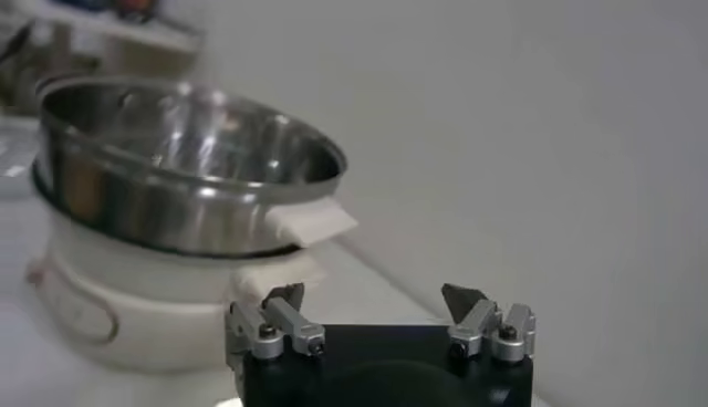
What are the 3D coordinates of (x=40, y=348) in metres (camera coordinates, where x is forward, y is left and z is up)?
(0.316, 0.280, -0.126)

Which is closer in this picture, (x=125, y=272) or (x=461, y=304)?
(x=461, y=304)

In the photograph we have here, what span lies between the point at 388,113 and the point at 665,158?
396 mm

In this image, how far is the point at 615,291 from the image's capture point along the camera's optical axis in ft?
1.42

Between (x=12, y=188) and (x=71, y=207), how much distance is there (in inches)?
11.82

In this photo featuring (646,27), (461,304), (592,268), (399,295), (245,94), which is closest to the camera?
(461,304)

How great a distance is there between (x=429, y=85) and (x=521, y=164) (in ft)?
0.64

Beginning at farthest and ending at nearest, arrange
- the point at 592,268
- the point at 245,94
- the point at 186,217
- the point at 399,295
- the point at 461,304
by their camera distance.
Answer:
the point at 245,94 > the point at 399,295 > the point at 592,268 > the point at 186,217 > the point at 461,304

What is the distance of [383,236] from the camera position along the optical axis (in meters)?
0.67

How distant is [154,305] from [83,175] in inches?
4.43

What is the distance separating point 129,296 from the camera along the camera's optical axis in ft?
0.94

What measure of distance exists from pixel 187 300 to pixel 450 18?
1.705ft

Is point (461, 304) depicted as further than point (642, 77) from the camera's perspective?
No

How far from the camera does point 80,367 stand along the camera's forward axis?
0.31m

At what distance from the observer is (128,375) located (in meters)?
0.32

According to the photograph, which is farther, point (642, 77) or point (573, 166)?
point (573, 166)

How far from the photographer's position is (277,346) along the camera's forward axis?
146 millimetres

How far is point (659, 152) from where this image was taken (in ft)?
1.29

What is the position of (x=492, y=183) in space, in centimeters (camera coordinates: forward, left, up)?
(52.7, -19.6, 3.2)

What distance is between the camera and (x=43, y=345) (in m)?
0.32

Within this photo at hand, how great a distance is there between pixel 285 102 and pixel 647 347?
2.571 ft

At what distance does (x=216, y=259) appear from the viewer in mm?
282

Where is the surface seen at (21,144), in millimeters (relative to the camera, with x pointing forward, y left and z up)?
(526, 493, 89)
